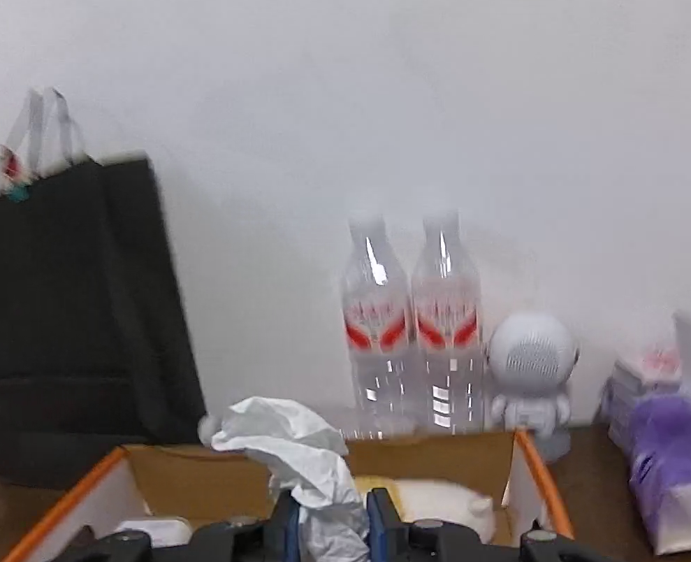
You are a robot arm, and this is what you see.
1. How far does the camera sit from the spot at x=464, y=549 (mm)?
80 mm.
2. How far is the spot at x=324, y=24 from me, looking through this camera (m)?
0.473 m.
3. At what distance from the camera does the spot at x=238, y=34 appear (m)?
0.486 m.
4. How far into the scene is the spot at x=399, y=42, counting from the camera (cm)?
46.5 cm.
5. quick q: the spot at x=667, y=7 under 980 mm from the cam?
Yes.
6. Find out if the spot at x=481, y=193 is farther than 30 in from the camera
No.
